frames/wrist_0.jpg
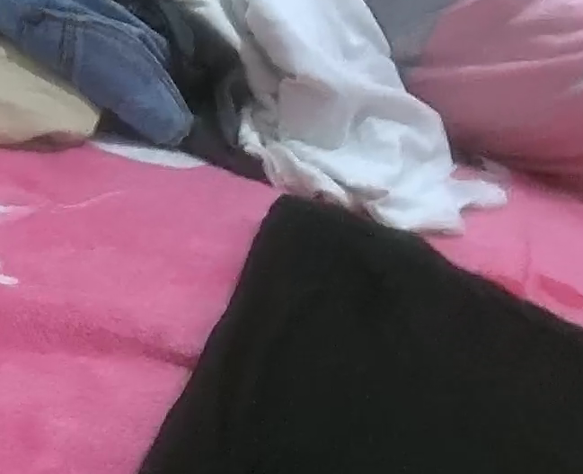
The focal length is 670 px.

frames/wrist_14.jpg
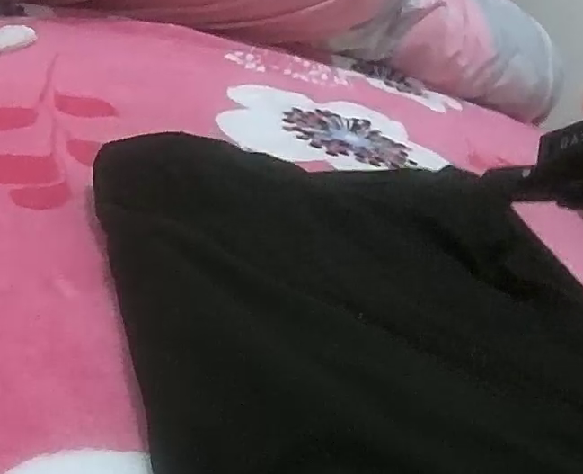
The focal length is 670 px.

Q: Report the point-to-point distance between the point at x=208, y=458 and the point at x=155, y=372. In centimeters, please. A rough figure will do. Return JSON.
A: {"answer_cm": 4}
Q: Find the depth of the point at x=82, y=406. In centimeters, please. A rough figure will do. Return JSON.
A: {"answer_cm": 18}
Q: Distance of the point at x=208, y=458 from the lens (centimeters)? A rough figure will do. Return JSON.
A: {"answer_cm": 16}
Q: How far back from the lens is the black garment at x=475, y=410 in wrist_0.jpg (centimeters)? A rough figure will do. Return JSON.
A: {"answer_cm": 24}
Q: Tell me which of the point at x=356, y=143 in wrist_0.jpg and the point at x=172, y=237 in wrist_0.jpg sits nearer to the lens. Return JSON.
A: {"answer": "point at x=172, y=237 in wrist_0.jpg"}
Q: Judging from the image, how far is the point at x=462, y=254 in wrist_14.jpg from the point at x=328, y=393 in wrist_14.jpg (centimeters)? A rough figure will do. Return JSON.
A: {"answer_cm": 13}
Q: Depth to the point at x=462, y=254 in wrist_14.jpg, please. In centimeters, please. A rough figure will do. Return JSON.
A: {"answer_cm": 30}
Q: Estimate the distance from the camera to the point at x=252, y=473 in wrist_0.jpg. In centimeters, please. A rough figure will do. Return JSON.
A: {"answer_cm": 16}
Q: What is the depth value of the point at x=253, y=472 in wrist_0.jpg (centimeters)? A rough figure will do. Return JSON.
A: {"answer_cm": 16}
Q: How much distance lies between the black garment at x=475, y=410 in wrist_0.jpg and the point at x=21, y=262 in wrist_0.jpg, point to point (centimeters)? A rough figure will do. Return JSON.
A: {"answer_cm": 18}
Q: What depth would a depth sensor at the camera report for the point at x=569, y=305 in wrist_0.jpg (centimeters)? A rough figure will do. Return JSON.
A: {"answer_cm": 45}
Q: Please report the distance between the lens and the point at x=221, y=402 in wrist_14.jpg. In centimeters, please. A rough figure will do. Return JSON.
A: {"answer_cm": 18}
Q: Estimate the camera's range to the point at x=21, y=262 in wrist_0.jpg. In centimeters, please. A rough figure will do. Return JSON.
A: {"answer_cm": 25}
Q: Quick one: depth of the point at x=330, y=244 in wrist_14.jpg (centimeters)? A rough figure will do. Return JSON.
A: {"answer_cm": 28}
